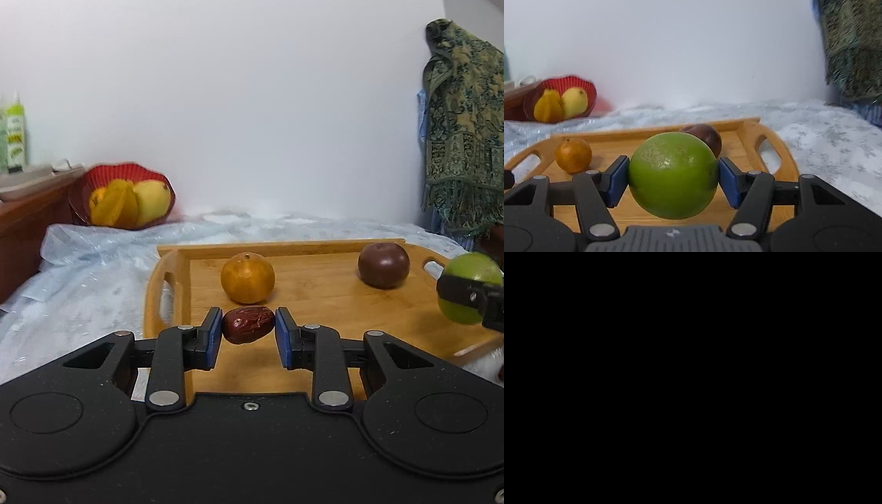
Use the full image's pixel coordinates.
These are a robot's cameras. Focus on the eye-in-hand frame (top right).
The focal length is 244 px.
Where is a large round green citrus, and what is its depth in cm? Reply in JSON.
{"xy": [673, 175], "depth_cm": 11.5}
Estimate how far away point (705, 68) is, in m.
0.712
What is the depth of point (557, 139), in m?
0.400
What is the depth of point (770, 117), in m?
0.472
